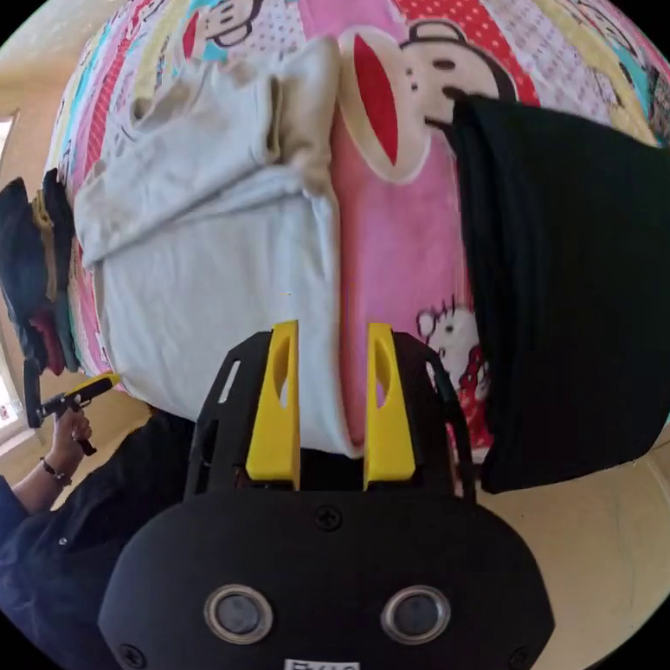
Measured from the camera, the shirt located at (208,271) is 8.4 in away.
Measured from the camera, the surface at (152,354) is 10.6 in away.
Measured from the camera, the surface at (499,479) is 6.0 in away.
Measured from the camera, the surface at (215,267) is 8.2 in away.
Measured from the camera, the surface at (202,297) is 8.8 in away.
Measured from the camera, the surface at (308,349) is 7.7 in away.
